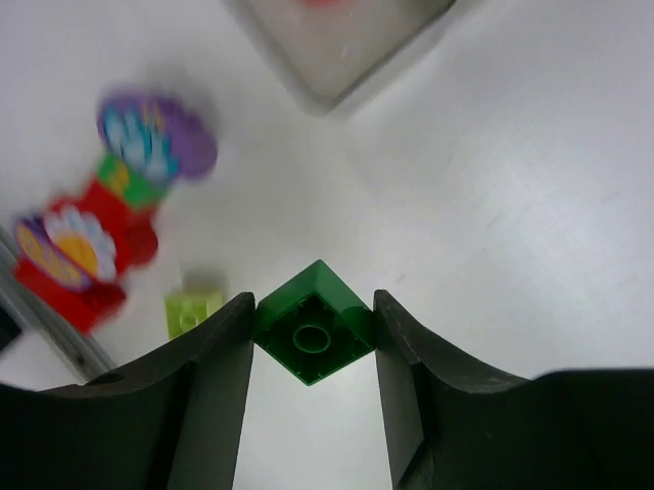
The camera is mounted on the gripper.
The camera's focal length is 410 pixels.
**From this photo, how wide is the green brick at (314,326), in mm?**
approx. 36mm

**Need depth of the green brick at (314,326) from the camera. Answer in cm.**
approx. 13.5cm

